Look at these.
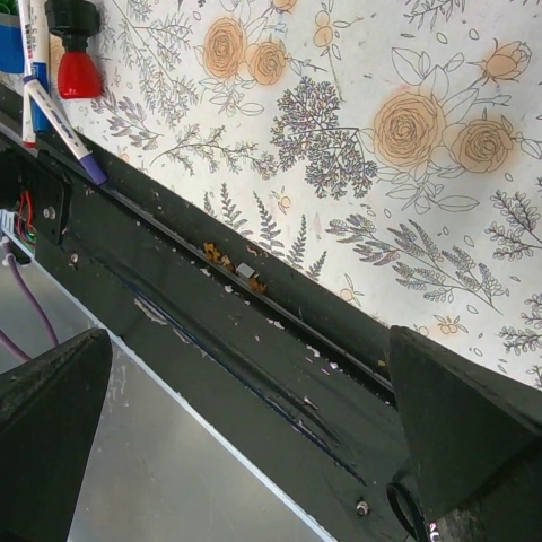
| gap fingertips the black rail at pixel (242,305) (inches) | 9 |
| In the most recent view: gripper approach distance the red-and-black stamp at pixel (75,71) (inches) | 12 |
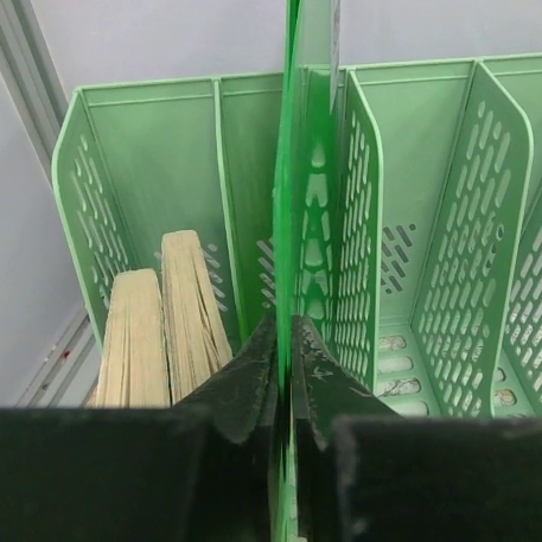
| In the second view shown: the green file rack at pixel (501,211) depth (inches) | 12 |
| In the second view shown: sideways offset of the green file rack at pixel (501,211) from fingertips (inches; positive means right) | +5 |
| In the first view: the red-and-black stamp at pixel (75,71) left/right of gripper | left |
